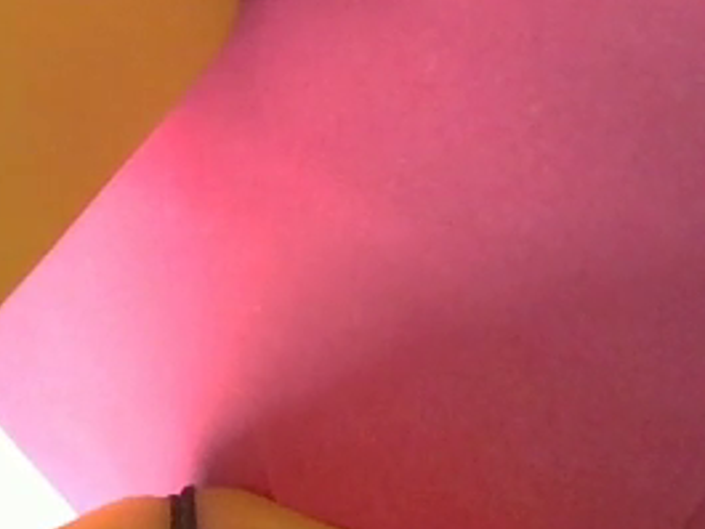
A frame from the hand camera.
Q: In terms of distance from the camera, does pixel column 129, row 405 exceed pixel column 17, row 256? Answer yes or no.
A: Yes
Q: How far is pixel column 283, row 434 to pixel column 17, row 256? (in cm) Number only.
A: 3.5
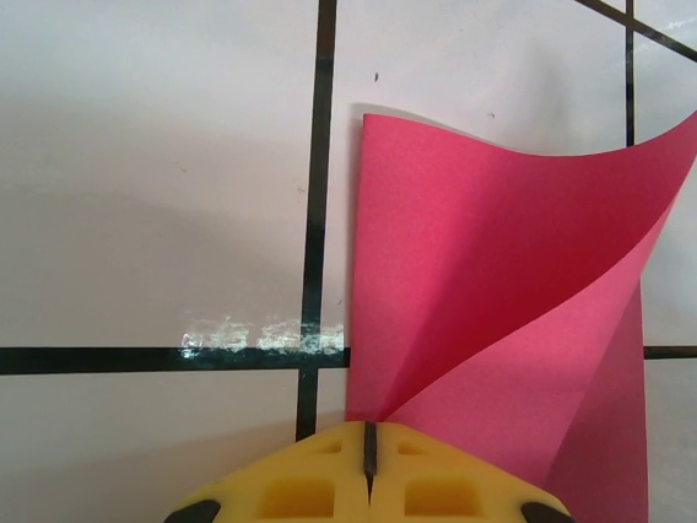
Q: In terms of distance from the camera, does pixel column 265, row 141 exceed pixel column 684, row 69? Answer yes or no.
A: No
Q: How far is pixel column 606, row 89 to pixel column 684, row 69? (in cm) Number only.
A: 4.4
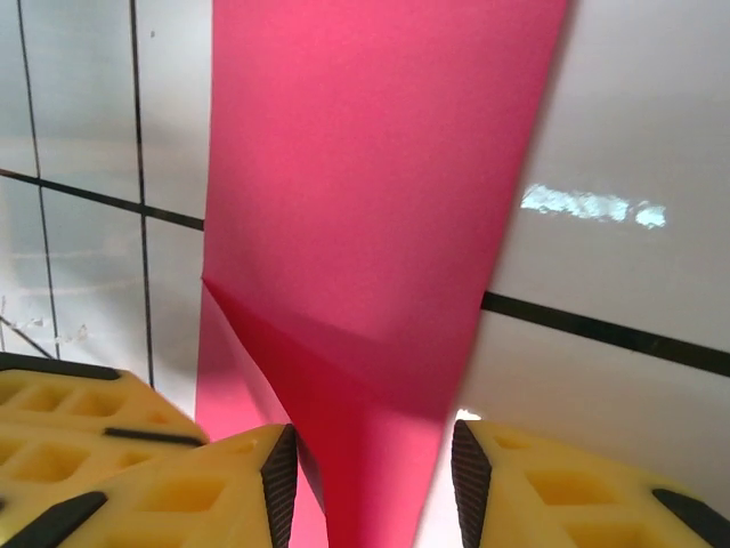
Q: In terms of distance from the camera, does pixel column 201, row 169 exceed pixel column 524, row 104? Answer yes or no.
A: Yes
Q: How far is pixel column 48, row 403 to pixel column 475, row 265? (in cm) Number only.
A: 10.6
